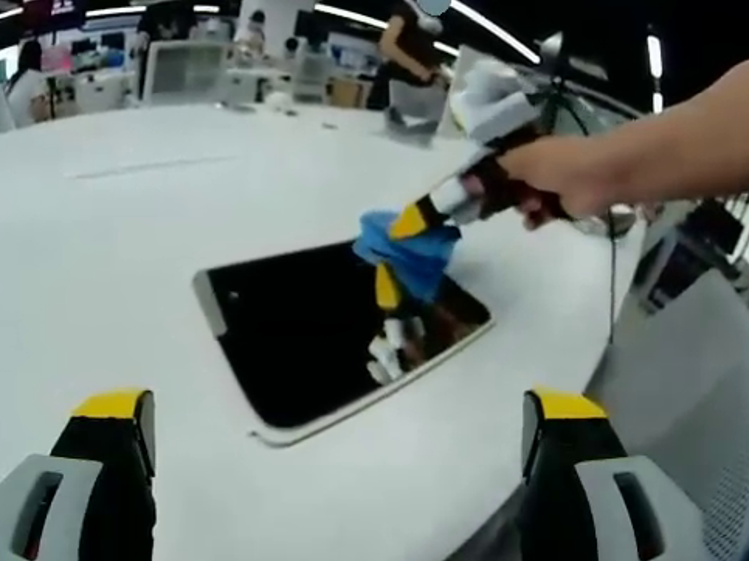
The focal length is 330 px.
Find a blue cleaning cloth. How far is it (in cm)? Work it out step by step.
Location: (416, 258)
Edge pixels: (361, 232), (446, 267)
Apparent span = √((446 - 361)² + (267 - 232)²) = 92 px
Real span ≈ 9.4 cm
Depth = focal length · real span / apparent span = 330 · 9.4 / 92 = 33.7 cm
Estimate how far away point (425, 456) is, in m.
0.165
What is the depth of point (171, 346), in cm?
20.4
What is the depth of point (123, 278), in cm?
24.7
